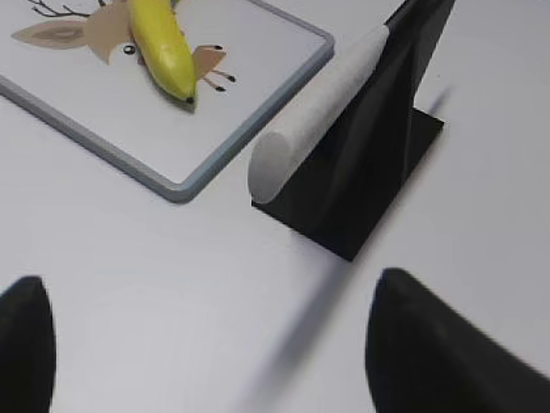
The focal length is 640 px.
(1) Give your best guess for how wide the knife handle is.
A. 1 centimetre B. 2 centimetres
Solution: B
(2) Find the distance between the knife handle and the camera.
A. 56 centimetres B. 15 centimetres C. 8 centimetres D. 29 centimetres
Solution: D
